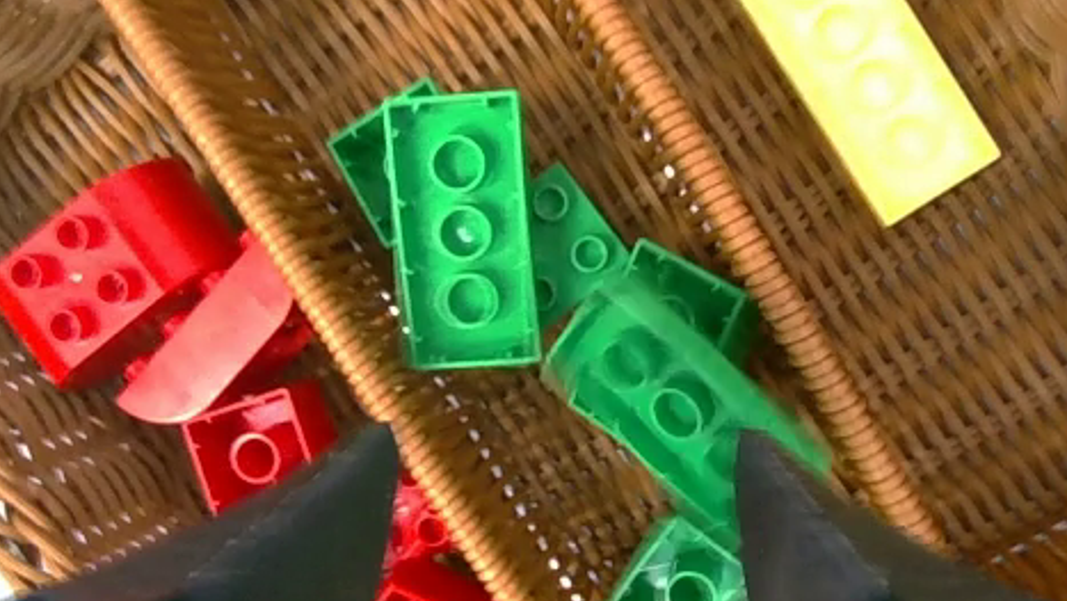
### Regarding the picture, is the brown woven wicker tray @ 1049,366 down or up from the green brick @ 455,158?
down

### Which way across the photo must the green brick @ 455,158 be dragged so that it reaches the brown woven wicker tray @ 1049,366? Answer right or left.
right

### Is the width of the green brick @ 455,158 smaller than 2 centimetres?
nope

